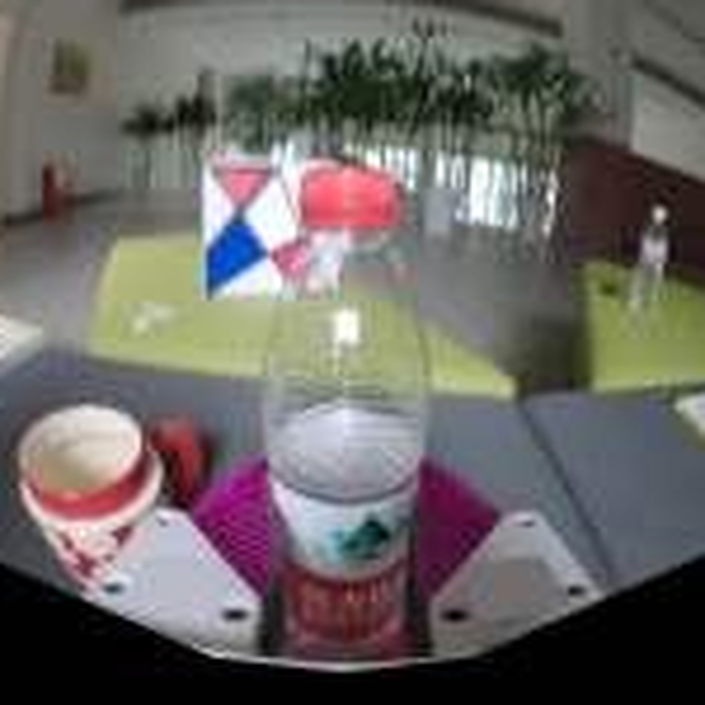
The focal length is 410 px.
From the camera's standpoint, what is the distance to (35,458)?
0.169m

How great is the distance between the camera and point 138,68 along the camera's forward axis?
4.869 m

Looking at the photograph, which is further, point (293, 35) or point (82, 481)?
point (293, 35)

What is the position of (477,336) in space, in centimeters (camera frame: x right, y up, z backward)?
(51.2, 5.9, -164.2)

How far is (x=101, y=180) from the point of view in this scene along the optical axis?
4929 millimetres

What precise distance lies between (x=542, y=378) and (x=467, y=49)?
22.035ft

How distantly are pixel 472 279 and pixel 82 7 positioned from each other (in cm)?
571.5

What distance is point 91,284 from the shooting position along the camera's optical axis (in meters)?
1.799

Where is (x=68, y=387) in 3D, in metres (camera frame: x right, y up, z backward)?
(-0.306, -0.049, -0.366)

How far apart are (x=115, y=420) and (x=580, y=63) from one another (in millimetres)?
4795

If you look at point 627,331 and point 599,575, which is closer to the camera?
point 599,575

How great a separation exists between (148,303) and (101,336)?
11.5 cm

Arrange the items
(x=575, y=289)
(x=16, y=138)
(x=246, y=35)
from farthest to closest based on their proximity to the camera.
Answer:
(x=246, y=35), (x=16, y=138), (x=575, y=289)

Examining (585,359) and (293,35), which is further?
(293,35)

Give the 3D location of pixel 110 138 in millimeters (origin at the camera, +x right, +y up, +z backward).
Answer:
(-3721, 3138, -4828)

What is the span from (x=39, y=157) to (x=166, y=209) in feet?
6.132

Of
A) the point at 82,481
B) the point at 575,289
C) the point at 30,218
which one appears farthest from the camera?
the point at 30,218

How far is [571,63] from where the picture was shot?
3130 mm

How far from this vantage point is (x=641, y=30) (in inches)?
113.13

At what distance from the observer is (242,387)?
1.370 ft

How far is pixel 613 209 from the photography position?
3574 mm

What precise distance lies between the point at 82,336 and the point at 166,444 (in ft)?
4.479

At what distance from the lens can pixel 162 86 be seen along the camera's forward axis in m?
5.901
